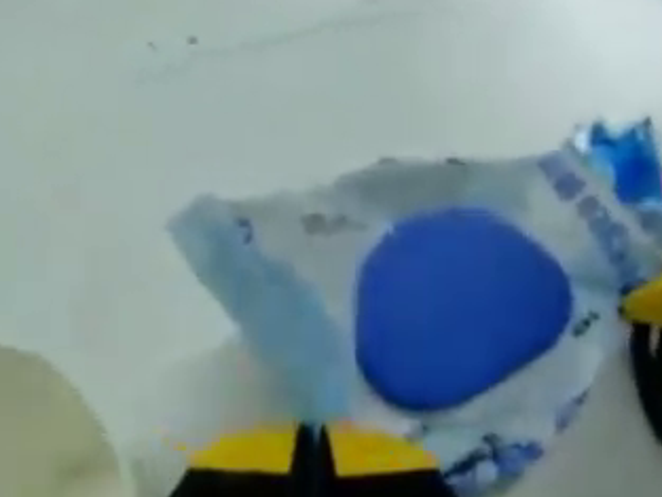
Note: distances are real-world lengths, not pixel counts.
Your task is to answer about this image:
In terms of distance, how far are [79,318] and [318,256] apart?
0.11 metres

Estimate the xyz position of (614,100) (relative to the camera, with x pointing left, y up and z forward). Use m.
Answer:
(-0.305, 0.154, 0.392)

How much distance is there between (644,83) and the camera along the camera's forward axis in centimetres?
45.0

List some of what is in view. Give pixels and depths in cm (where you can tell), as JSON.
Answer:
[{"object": "tissue pack", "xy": [622, 163], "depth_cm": 28.6}, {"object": "pale cream round lid", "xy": [3, 470]}]

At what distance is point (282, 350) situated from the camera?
13.0 centimetres

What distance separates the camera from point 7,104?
24.9 centimetres

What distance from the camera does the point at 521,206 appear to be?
7.99 inches

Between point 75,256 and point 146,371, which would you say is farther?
point 75,256

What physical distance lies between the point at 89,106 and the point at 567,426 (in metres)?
0.33

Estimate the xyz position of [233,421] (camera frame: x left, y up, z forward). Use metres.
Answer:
(0.037, -0.067, 0.161)

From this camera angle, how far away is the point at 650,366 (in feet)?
0.64

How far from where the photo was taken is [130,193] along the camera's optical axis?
22.0cm

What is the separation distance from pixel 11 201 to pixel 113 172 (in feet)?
0.21

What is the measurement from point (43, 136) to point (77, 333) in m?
0.14

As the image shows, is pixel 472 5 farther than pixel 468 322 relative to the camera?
Yes

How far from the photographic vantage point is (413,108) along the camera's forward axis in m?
0.30

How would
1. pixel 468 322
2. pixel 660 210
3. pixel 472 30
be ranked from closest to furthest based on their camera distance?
pixel 468 322
pixel 660 210
pixel 472 30

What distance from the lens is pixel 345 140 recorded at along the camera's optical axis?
27.0 cm
